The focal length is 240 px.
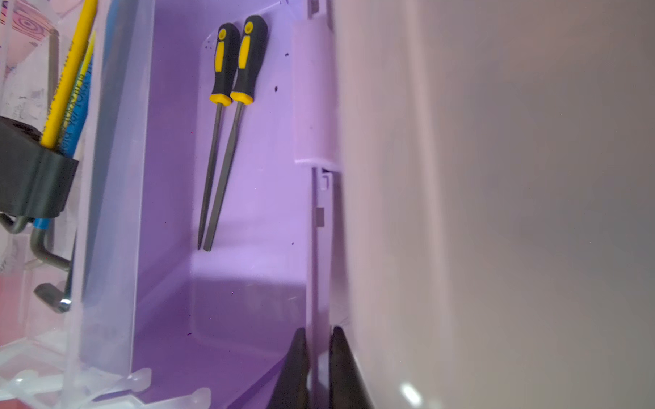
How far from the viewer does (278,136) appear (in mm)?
172

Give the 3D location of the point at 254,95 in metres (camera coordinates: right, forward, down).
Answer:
(-0.055, 0.181, -0.077)

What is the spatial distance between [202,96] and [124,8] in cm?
6.5

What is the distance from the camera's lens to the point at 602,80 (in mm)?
120

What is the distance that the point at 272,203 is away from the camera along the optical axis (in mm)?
171

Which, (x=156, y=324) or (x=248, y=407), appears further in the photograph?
(x=156, y=324)

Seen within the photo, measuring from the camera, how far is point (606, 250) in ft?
0.38

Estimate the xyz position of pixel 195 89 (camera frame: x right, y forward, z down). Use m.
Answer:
(-0.106, 0.191, -0.086)

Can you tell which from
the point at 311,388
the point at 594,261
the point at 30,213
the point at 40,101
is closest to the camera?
the point at 311,388

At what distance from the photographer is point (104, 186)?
122 millimetres

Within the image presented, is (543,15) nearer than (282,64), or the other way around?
(543,15)

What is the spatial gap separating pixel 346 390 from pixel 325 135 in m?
0.08

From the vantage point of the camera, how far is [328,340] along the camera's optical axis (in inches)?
3.21

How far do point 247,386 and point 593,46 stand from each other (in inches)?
9.14

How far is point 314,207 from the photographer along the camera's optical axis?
0.09m

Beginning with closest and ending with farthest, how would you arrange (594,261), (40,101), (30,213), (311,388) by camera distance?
(311,388), (594,261), (30,213), (40,101)

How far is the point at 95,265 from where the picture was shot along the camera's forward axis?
4.69 inches

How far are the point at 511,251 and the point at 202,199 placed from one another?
0.20 metres

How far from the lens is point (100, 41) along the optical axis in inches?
4.76

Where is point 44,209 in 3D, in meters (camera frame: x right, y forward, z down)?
(-0.188, 0.154, 0.003)

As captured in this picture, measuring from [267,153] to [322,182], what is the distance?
94mm
